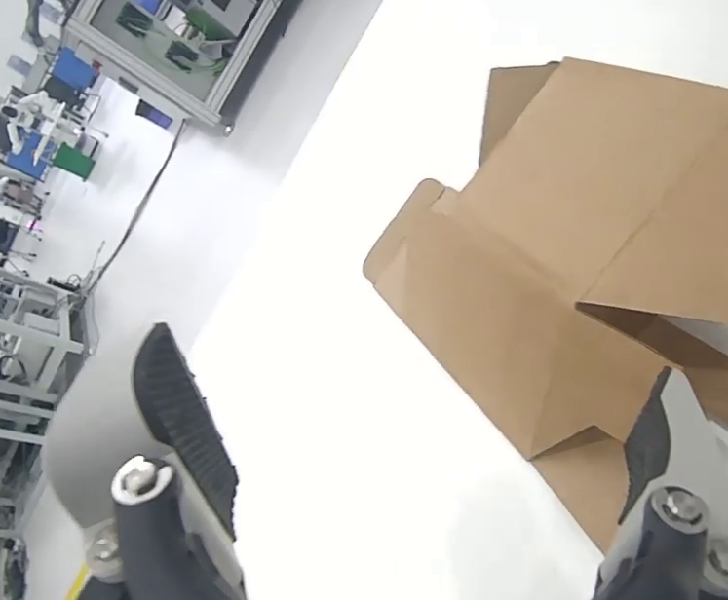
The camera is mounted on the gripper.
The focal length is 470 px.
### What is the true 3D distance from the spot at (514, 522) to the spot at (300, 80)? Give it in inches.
102 in

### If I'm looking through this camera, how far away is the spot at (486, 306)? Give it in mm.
181 mm

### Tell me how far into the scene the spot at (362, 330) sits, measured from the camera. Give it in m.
0.32 m

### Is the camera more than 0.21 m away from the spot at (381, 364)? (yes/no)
yes

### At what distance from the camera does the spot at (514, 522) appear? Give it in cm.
19 cm

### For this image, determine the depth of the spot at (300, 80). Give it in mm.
2449 mm

